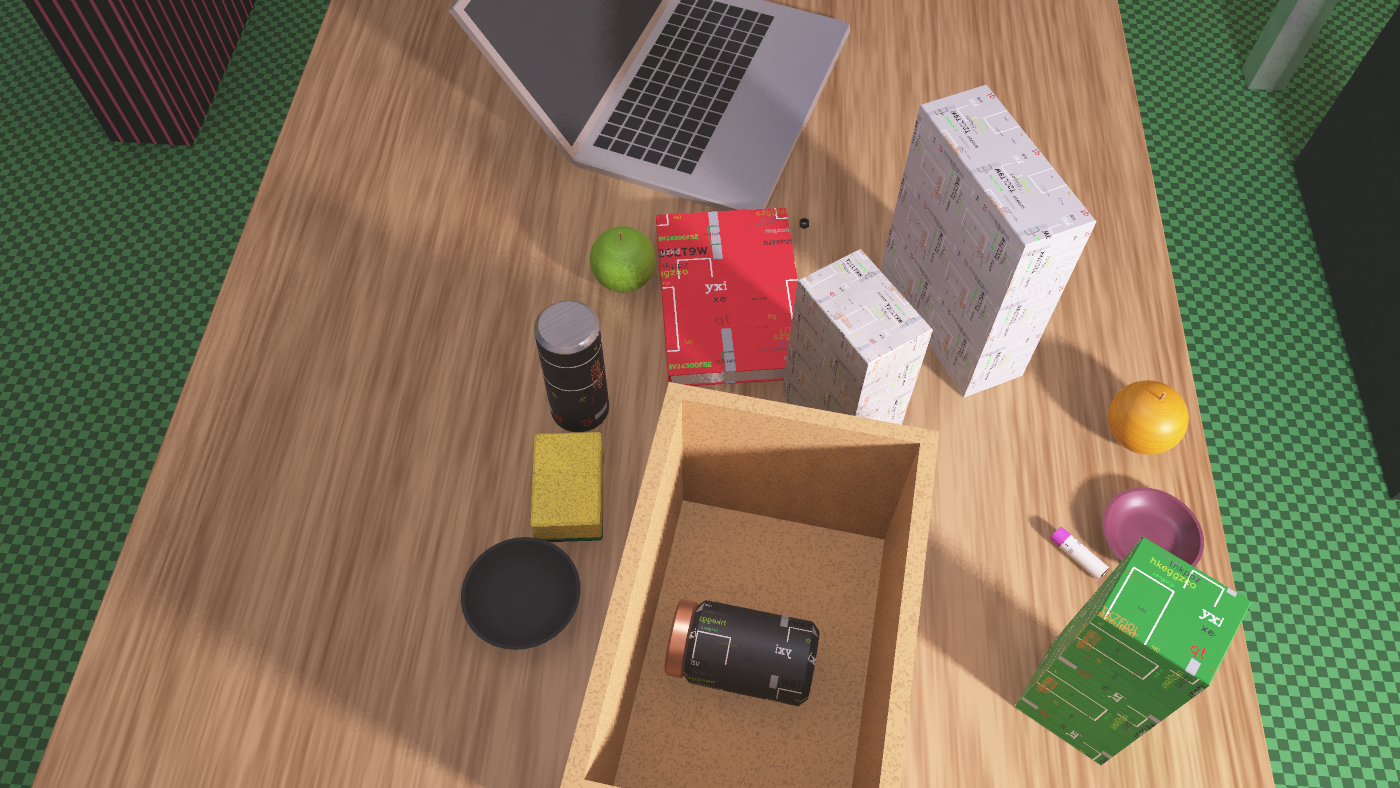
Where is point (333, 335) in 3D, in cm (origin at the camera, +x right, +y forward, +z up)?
(-34.7, 103.0, 5.5)

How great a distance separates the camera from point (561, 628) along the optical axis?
0.859 meters

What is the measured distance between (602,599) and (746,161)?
19.50 inches

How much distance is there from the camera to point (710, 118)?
3.831 ft

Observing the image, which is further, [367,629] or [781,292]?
[781,292]

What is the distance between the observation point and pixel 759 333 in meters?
1.010

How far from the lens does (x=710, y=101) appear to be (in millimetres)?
1181

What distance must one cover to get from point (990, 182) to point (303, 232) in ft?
2.212

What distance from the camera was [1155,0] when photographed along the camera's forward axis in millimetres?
2543

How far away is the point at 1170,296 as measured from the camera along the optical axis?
1.063 m

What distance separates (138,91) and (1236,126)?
89.15 inches

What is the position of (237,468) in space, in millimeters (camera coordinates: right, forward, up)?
(-406, 955, -65)

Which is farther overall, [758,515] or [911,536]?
[758,515]

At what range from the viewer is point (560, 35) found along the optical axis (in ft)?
3.699

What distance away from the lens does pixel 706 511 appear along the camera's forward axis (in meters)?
0.933

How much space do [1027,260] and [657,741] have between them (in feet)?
1.524

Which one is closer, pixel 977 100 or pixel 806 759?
pixel 806 759
